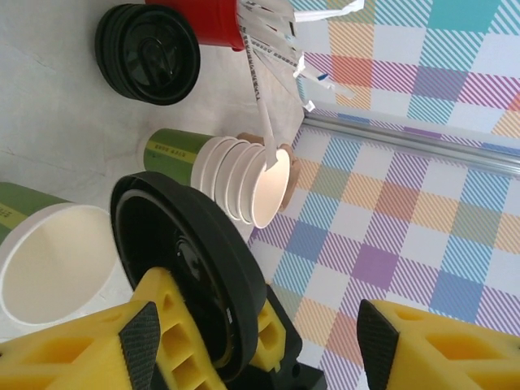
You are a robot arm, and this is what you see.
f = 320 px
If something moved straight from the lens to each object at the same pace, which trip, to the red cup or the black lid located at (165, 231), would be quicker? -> the black lid
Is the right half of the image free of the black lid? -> yes
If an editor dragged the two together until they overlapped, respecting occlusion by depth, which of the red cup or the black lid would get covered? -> the red cup
